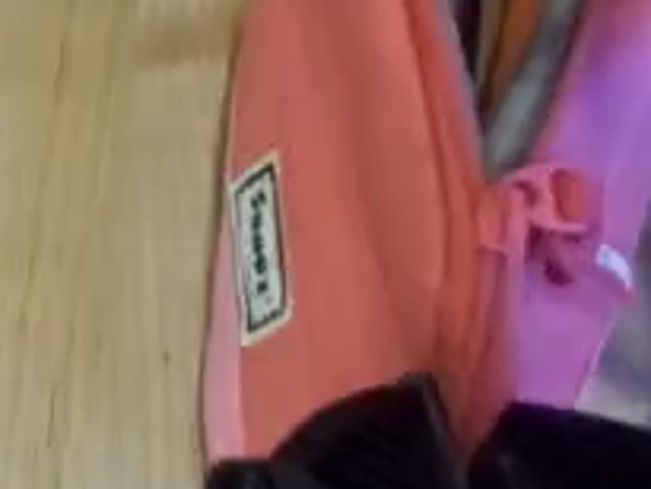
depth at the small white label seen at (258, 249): 22 centimetres
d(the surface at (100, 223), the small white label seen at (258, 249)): 8 centimetres
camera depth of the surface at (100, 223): 29 centimetres
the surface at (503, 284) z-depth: 19 centimetres
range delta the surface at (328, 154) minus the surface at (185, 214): -8 centimetres
